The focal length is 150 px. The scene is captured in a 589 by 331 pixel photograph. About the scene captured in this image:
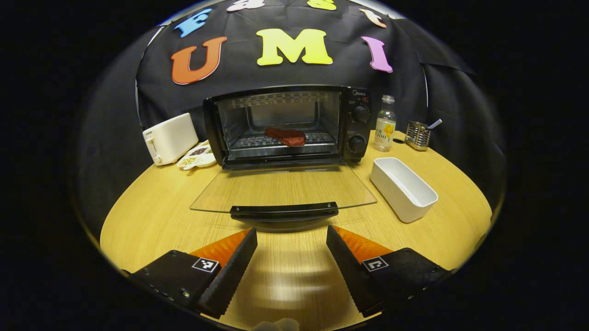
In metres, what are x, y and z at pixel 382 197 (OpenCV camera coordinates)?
(0.160, 0.059, 0.221)

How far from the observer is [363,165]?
31.8cm

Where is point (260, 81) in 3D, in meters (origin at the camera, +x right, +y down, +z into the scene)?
(-0.130, -0.410, 0.499)

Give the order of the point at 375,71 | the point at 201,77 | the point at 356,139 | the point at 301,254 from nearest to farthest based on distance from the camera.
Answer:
1. the point at 301,254
2. the point at 356,139
3. the point at 201,77
4. the point at 375,71

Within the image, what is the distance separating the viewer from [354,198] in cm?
23.1

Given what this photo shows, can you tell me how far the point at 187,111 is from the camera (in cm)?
49.7

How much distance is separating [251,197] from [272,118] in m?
0.35

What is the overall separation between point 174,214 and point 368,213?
1.152 ft

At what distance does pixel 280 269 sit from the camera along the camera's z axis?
13.4 centimetres

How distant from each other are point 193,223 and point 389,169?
39.6 centimetres

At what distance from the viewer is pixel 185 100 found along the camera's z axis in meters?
0.47

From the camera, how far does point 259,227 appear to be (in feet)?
0.58

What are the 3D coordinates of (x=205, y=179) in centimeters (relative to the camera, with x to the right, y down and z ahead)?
(-21.2, 2.9, 31.4)

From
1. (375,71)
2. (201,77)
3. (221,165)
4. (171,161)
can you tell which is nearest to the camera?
(221,165)

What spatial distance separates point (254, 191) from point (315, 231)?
142mm

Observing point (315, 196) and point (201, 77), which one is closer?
point (315, 196)

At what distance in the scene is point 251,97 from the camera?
0.23 m

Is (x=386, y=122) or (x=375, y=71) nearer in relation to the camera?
(x=386, y=122)

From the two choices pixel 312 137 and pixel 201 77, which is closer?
pixel 312 137

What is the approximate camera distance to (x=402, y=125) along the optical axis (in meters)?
0.65

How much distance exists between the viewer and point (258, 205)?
235mm

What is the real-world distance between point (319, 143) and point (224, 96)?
223mm

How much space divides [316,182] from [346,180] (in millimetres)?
61
